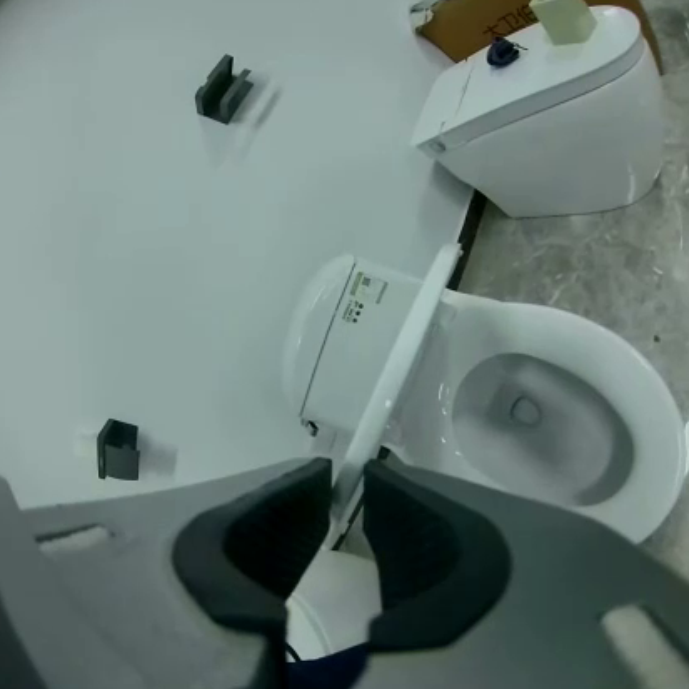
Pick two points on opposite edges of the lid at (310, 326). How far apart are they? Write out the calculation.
Physical span ≈ 32.4 cm
Edge pixels: (286, 394), (335, 257)
Apparent span = √((335 - 286)² + (394 - 257)²) = 145 px
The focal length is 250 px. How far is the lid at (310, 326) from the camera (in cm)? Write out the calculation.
Distance from the camera = focal length · physical span / apparent span = 250 · 32.4 / 145 = 55.9 cm
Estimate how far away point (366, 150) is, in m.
0.746
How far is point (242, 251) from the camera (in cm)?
68.9
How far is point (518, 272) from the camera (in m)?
0.791
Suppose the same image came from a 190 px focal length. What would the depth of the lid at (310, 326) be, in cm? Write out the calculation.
Distance from the camera = focal length · physical span / apparent span = 190 · 32.4 / 145 = 42.5 cm
